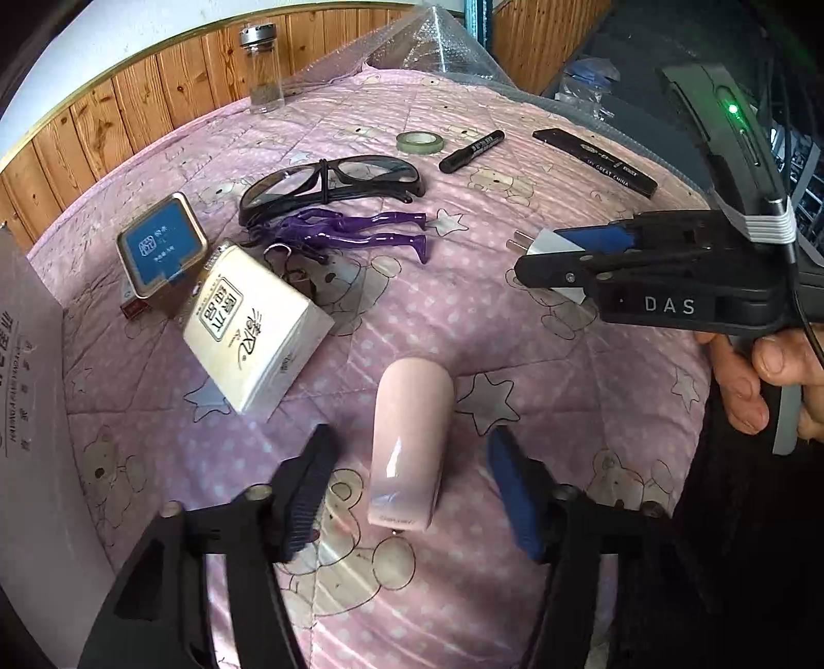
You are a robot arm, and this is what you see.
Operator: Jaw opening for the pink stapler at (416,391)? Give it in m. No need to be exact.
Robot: 0.02
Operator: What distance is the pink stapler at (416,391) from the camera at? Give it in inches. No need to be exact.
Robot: 4
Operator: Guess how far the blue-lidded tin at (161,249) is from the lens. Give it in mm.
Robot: 116
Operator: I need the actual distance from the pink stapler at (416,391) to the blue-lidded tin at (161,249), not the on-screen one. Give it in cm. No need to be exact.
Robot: 14
